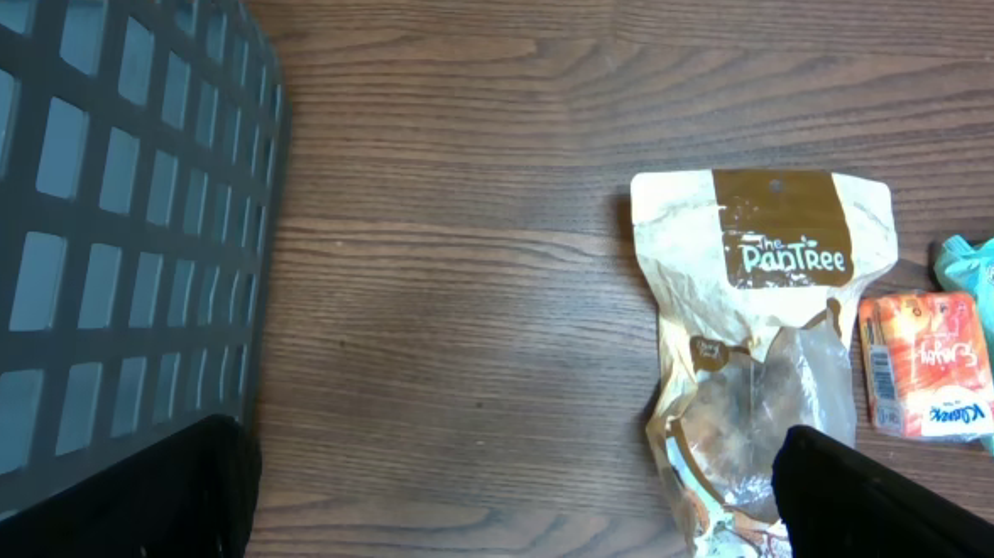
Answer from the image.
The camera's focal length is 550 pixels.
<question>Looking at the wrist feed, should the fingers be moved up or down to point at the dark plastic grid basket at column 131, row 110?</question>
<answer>up</answer>
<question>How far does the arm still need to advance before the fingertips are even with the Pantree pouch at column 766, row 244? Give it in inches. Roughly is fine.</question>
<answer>7 inches</answer>
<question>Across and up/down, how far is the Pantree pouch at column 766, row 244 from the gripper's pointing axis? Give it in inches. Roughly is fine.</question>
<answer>5 inches right; 2 inches down</answer>
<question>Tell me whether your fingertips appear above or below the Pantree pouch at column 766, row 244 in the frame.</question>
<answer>below</answer>
